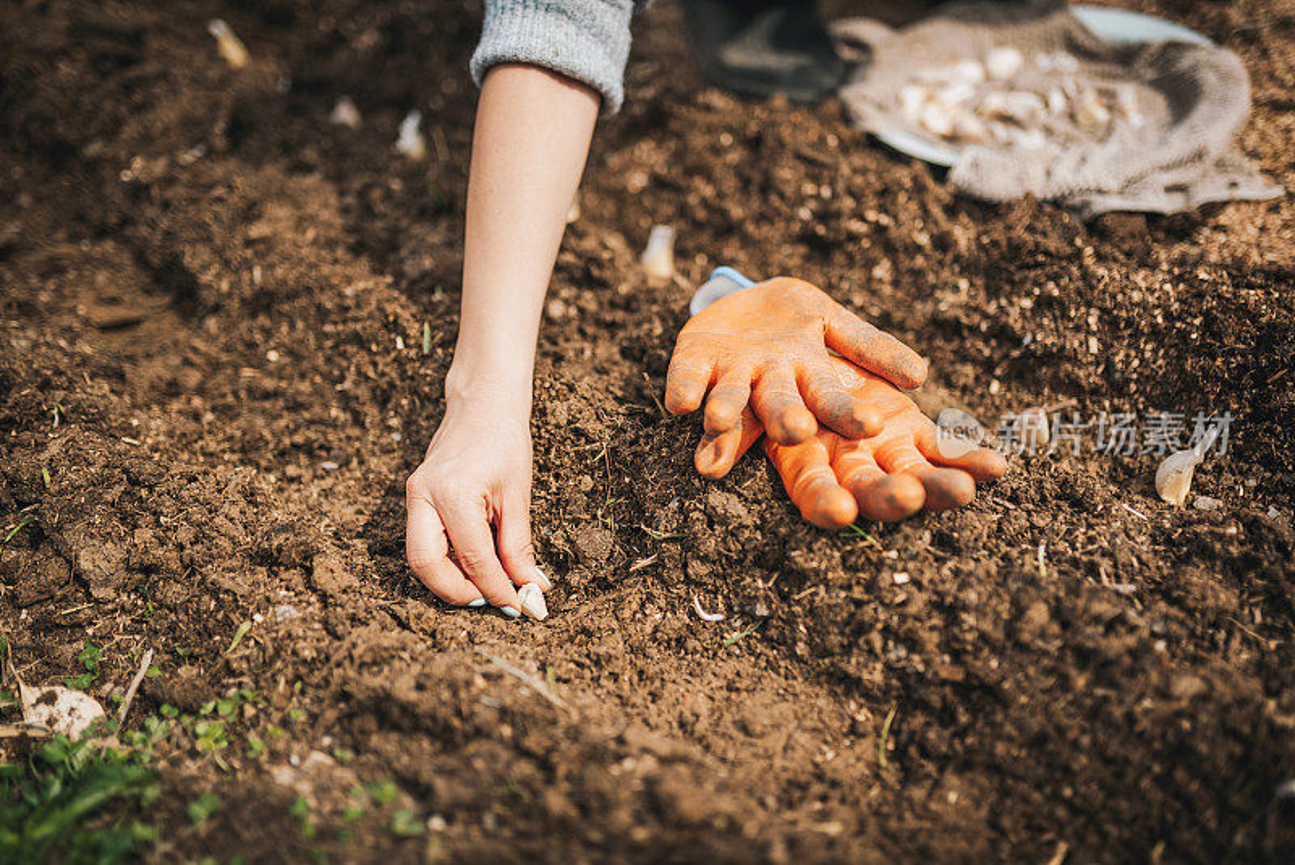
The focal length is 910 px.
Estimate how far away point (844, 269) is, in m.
0.723
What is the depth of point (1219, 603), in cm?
49.3
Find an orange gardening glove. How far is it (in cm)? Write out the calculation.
Location: (861, 462)
Edges: (696, 452), (1004, 468)
Span in pixels = sqrt((1004 - 696)^2 + (468 - 452)^2) = 308 px
Actual span ≈ 17.0 cm
Depth = focal length * actual span / span in pixels = 910 * 17.0 / 308 = 50.2 cm
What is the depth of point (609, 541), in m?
0.569
